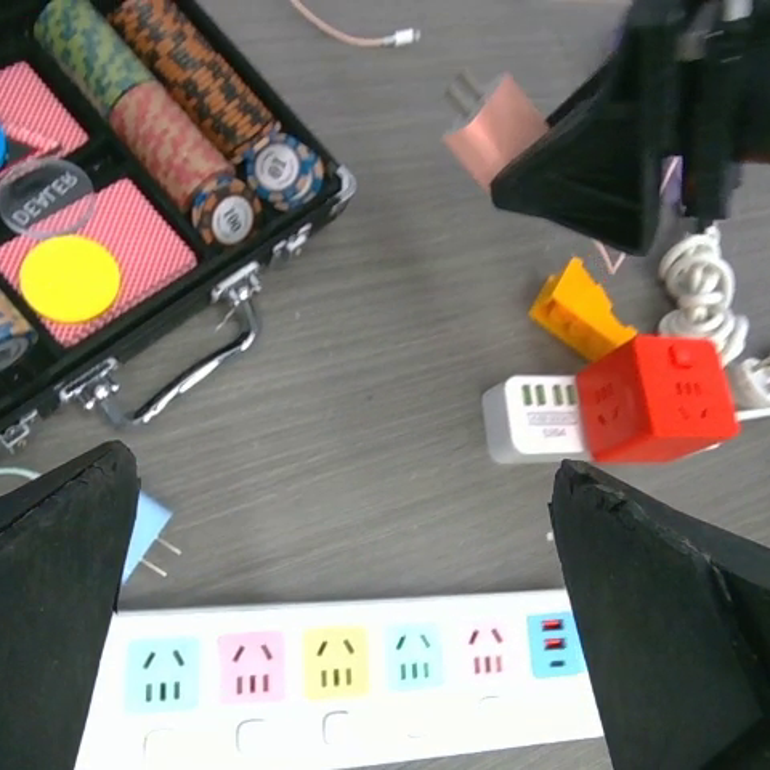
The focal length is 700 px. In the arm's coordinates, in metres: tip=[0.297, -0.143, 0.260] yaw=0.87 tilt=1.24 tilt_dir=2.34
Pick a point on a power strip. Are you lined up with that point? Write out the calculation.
Power strip: at (337, 674)
Going straight down, the gripper lands at: (216, 571)
Gap right in the picture ≈ 0.060 m
Gap up in the picture ≈ -0.051 m
Picture right, in the arm's axes = (cos(yaw), sin(yaw)) = (cos(0.87), sin(0.87)) = (0.645, 0.764)
Picture up, in the arm's axes = (-sin(yaw), cos(yaw)) = (-0.764, 0.645)
Move = gap right × picture right + gap up × picture up = 0.060 × (0.645, 0.764) + (-0.051) × (-0.764, 0.645) = (0.078, 0.013) m
Target = tip + move = (0.297, -0.143) + (0.078, 0.013) = (0.375, -0.130) m
Distance to move = √(0.078² + 0.013²) = 0.079 m
Lined up (within 0.02 m)? 0.079 ≥ 0.02, so no
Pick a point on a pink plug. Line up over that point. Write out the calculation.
Pink plug: at (494, 129)
Going straight down, the gripper lands at: (216, 571)
Gap right in the picture ≈ 0.096 m
Gap up in the picture ≈ 0.188 m
Picture right, in the arm's axes = (cos(yaw), sin(yaw)) = (cos(0.87), sin(0.87)) = (0.645, 0.764)
Picture up, in the arm's axes = (-sin(yaw), cos(yaw)) = (-0.764, 0.645)
Move = gap right × picture right + gap up × picture up = 0.096 × (0.645, 0.764) + 0.188 × (-0.764, 0.645) = (-0.082, 0.195) m
Target = tip + move = (0.297, -0.143) + (-0.082, 0.195) = (0.215, 0.052) m
Distance to move = √((-0.082)² + 0.195²) = 0.212 m
Lined up already (within 0.02 m)? 0.212 ≥ 0.02, so no
